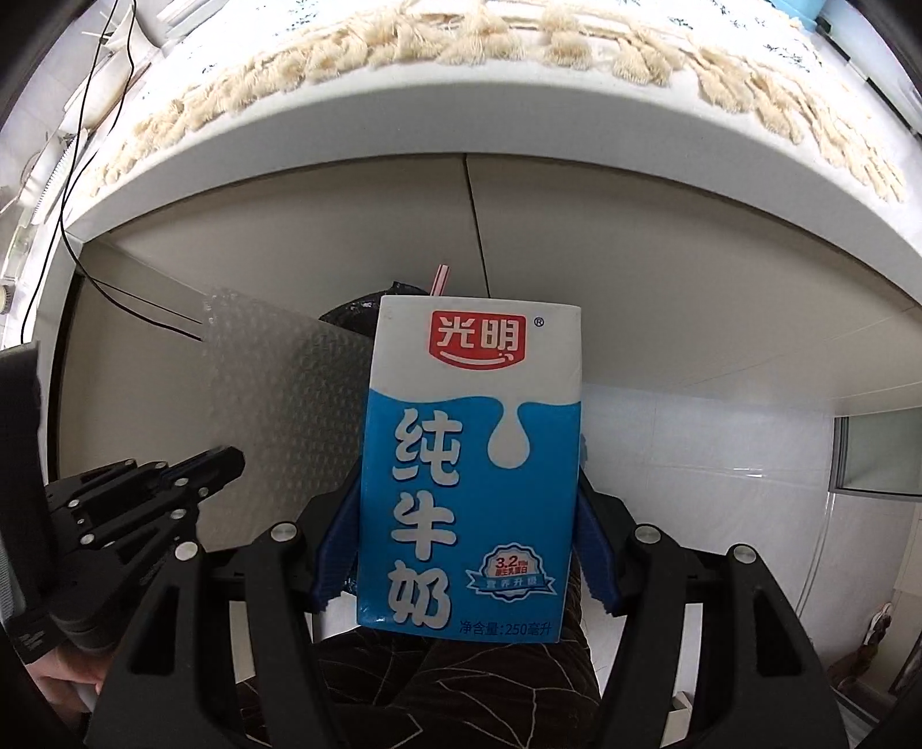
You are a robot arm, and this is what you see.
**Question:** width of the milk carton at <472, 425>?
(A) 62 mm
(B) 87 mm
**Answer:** (A) 62 mm

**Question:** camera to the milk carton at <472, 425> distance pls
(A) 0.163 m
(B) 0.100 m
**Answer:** (B) 0.100 m

